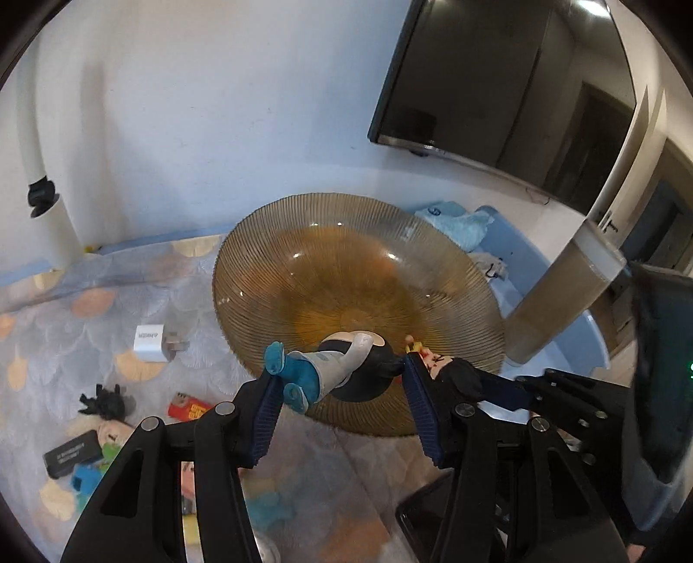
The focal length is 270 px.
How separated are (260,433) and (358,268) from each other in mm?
255

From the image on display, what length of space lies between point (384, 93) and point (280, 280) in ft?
0.667

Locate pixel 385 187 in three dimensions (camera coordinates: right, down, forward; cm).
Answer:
(6.7, -16.1, 39.4)

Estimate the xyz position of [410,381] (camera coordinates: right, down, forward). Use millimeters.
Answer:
(27, 37, 100)

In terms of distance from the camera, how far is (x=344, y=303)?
28.6 cm

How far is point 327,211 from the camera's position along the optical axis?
298mm

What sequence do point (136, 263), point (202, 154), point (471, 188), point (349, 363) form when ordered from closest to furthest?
1. point (349, 363)
2. point (136, 263)
3. point (202, 154)
4. point (471, 188)

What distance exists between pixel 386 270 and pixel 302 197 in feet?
0.437

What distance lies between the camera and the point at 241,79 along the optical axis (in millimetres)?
197

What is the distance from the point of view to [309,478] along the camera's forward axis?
161 millimetres

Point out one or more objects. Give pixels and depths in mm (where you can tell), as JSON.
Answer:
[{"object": "white charger", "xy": [150, 343], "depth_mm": 172}, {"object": "patterned cloth", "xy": [87, 303]}]

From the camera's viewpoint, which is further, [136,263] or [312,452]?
[136,263]

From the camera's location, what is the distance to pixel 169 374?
183 mm

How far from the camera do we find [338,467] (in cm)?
17.2

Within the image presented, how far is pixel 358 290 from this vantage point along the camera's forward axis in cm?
30.1

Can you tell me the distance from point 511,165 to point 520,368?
285mm

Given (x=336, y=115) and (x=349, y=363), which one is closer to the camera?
(x=349, y=363)

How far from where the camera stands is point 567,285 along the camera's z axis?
8.29 inches
